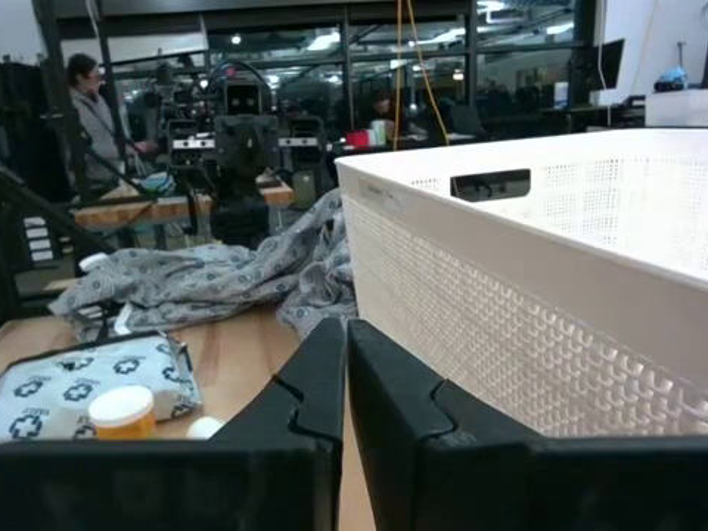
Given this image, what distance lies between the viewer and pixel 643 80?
4359mm

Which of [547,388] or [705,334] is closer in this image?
[705,334]

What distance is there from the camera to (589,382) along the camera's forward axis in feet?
0.474

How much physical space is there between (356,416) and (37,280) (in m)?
0.867

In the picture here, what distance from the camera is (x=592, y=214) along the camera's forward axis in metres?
0.430

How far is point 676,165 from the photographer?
410 millimetres

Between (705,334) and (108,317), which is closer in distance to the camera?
(705,334)

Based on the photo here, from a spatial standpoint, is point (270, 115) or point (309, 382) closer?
point (309, 382)

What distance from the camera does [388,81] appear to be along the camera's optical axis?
4.213m

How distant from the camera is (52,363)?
43.7 centimetres

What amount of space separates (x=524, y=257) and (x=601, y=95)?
4398 millimetres

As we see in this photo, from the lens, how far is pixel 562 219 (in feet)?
1.392

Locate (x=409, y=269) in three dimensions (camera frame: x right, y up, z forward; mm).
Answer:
(27, -2, 249)

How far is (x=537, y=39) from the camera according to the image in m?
4.384

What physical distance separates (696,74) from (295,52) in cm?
343.9

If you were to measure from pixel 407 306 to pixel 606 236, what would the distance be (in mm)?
259

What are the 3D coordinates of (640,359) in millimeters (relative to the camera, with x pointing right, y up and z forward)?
(71, -23, 126)
